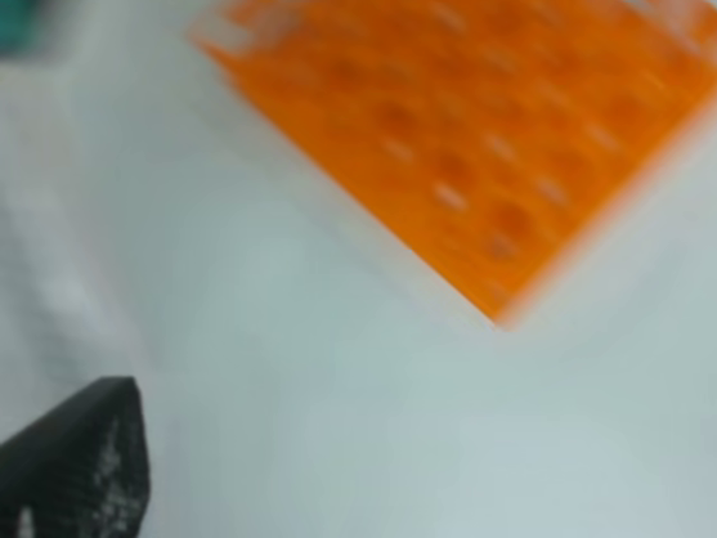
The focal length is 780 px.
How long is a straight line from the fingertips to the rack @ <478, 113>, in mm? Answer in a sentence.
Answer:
Measured at the fingertips, my distance to the rack @ <478, 113> is 245 millimeters.
